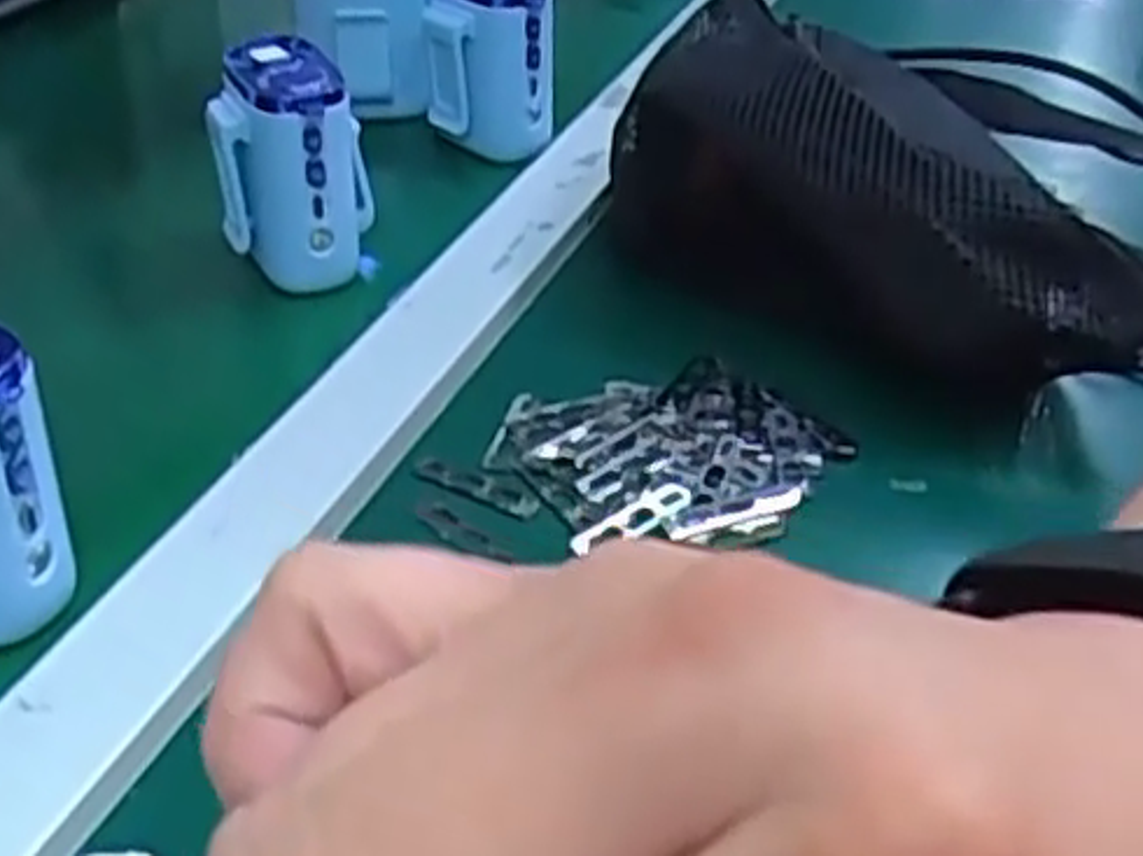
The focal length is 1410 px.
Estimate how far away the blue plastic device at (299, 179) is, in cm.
55.3
